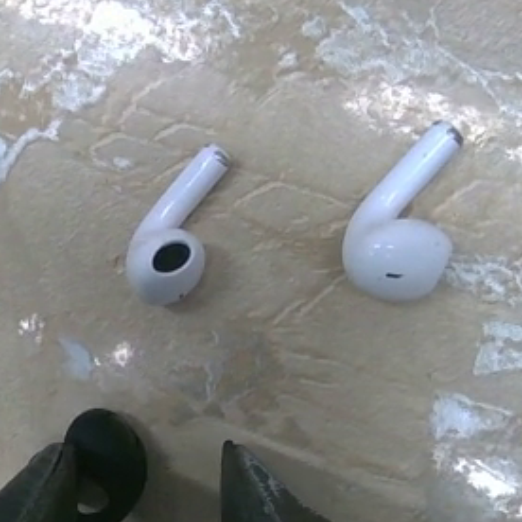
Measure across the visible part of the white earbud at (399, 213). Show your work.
True span: about 2.6 cm
Opposite edges: (391, 300), (406, 153)
Apparent span = sqrt((406 - 391)^2 + (300 - 153)^2) = 148 px
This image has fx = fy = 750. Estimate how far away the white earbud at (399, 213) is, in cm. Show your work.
Depth = focal length * true span / apparent span = 750 * 2.6 / 148 = 13.2 cm
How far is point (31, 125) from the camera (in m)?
0.152
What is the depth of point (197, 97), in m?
0.142
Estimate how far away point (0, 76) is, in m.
0.152
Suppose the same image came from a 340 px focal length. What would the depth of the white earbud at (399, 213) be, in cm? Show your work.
Depth = focal length * true span / apparent span = 340 * 2.6 / 148 = 6.0 cm
